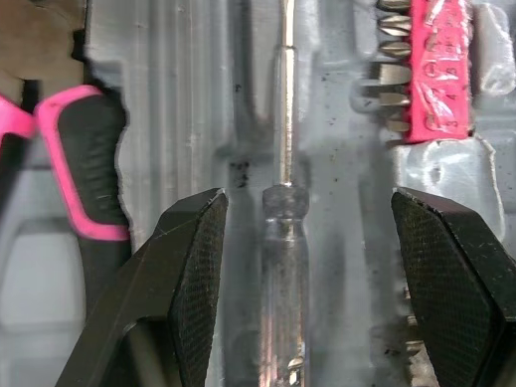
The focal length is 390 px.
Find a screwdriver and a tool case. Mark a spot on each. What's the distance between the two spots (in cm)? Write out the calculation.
Screwdriver: pixel (283, 385), depth ≈ 10.5 cm
Tool case: pixel (184, 34), depth ≈ 11.2 cm
Offset across the image ≈ 10.1 cm
Depth offset = 11.2 − 10.5 = 0.7 cm
Straight-line distance = √(offset across the image² + depth offset²) = √(10.1² + 0.7²) = 10.1 cm
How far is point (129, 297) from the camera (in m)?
0.06
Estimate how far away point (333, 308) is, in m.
0.11
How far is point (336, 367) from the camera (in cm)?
11.2
